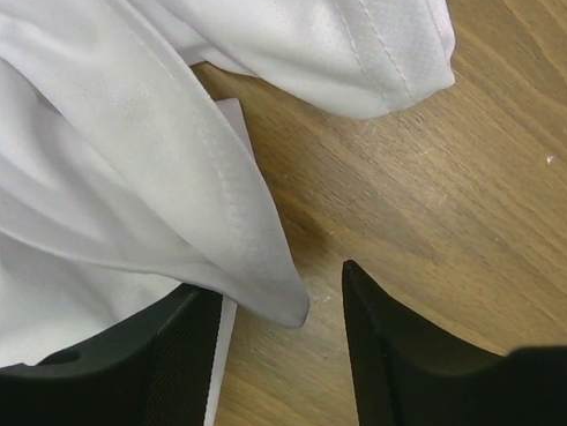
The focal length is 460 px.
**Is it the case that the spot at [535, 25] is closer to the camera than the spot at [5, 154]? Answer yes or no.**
no

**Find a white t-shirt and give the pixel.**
[99, 106]

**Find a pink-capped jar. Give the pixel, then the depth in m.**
not in view

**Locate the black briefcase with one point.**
not visible

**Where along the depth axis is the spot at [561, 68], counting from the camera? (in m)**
0.152 meters

